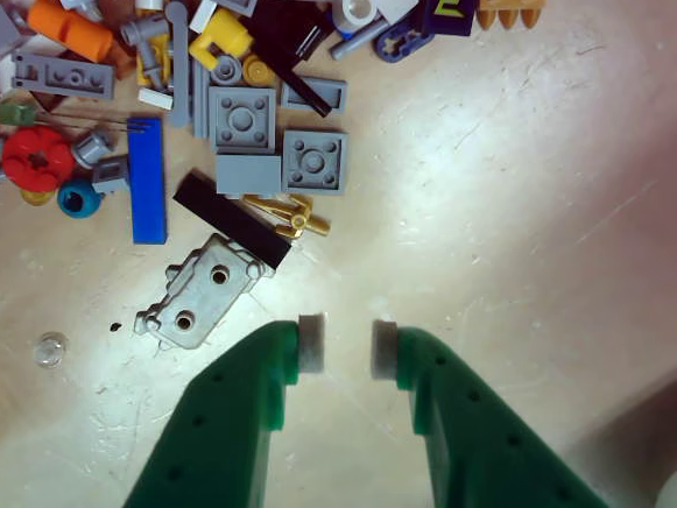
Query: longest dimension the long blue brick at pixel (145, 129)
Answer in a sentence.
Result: The longest measurement of the long blue brick at pixel (145, 129) is around 50 millimeters.
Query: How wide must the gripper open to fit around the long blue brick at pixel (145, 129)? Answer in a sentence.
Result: Edge to edge, the long blue brick at pixel (145, 129) spans 13 millimeters.
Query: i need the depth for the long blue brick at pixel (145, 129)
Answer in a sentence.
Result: Seen from the camera, the long blue brick at pixel (145, 129) lies at a depth of 157 millimeters.
